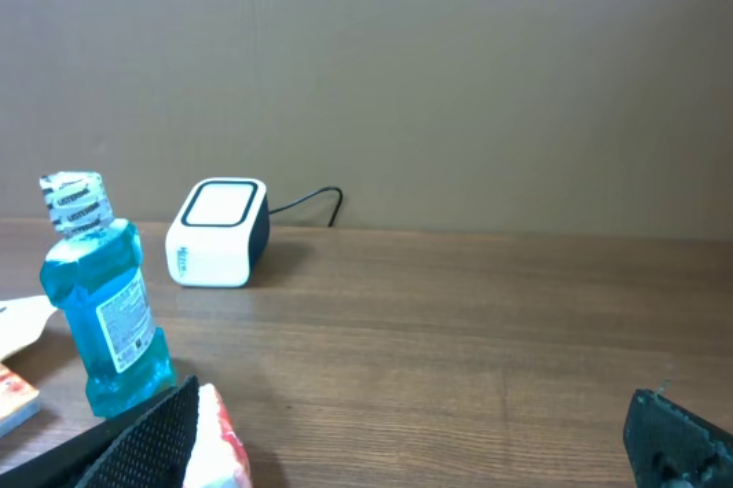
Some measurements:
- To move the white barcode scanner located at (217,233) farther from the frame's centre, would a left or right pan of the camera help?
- right
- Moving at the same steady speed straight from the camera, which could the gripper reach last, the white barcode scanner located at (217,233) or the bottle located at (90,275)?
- the white barcode scanner
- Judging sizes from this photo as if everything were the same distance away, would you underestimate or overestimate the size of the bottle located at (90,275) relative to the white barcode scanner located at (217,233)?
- overestimate
